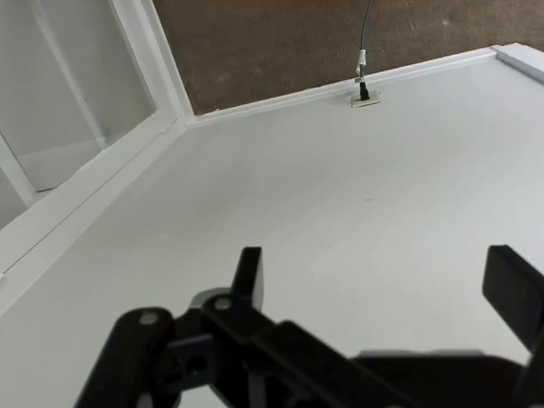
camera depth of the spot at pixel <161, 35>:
1600 mm
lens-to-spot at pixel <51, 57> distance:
1119 mm
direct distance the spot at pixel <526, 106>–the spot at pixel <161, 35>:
1273 mm
